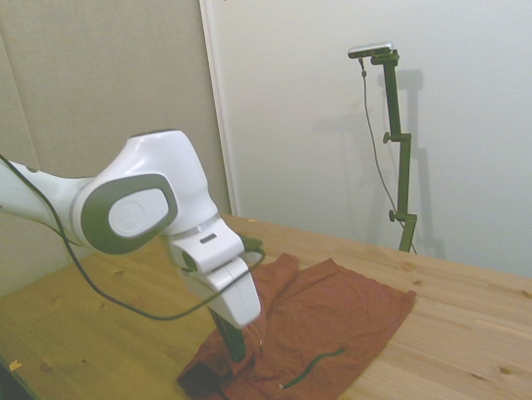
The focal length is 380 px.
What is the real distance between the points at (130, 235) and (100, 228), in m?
0.032
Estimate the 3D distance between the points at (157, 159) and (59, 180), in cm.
14.7
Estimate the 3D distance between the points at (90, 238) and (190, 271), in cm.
14.8
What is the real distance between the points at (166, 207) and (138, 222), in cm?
3.6
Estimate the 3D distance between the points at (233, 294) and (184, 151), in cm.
18.3
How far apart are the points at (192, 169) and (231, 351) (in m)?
0.274
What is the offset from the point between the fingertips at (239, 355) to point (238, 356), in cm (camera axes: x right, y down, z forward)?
-0.3, -0.4, -1.1
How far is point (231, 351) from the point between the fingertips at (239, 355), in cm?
1.9
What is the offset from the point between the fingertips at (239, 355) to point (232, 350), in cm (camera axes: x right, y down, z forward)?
-1.1, -1.5, -1.7
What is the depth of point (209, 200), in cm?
51.2
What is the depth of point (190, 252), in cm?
46.5
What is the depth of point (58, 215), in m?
0.492
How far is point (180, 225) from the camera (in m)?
0.484
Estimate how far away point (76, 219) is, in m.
0.429
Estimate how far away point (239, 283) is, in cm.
45.6
